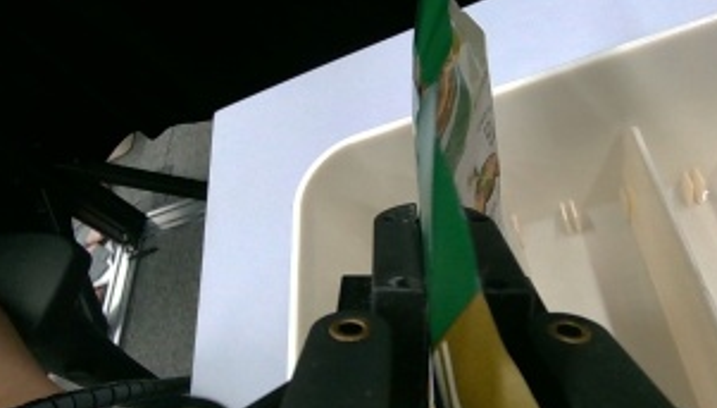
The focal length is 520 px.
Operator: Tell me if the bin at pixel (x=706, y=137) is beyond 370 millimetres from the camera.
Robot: nope
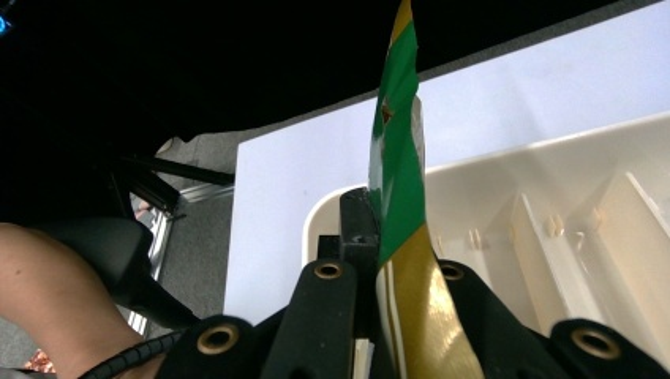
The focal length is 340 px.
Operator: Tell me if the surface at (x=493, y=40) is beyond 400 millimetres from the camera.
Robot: yep
